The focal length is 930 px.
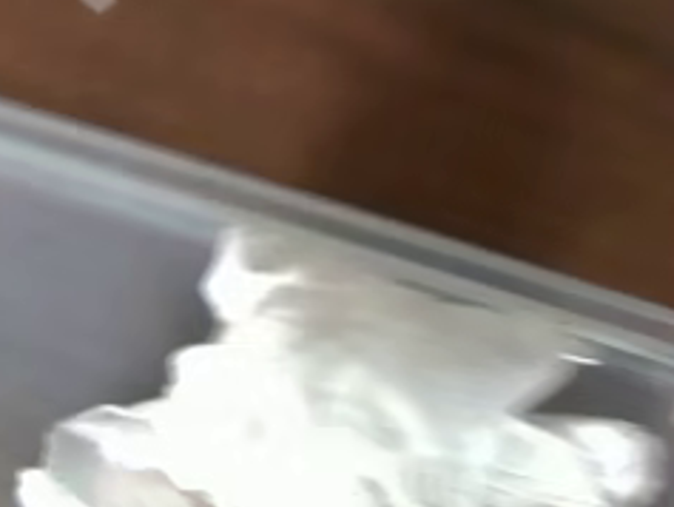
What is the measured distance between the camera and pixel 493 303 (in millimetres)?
227

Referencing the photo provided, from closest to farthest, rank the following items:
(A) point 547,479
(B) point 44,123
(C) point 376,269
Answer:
(A) point 547,479 < (C) point 376,269 < (B) point 44,123

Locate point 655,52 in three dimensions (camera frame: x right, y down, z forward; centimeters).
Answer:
(7.9, -4.9, 22.9)

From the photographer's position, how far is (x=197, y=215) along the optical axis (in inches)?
9.33

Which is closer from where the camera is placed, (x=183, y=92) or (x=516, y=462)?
(x=516, y=462)

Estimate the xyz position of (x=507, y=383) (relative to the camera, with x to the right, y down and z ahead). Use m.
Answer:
(0.037, 0.028, 0.196)

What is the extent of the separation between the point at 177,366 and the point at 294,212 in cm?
5.2

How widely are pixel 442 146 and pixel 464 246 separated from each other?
0.026 metres

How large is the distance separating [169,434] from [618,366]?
0.347 ft

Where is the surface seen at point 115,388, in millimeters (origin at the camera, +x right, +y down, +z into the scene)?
(-56, 34, 236)

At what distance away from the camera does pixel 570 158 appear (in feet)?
0.753

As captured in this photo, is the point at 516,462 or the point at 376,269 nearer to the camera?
the point at 516,462

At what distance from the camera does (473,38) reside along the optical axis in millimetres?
235

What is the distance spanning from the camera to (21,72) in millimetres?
249

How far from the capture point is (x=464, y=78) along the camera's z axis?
23.4 centimetres

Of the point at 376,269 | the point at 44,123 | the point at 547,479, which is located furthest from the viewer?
the point at 44,123

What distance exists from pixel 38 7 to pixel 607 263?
0.521 ft

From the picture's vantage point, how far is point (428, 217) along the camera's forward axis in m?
0.233

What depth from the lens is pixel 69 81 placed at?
24.7 cm

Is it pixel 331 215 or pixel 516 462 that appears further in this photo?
pixel 331 215

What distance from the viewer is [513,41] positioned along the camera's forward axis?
23.3 centimetres

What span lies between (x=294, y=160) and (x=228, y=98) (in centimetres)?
2.3
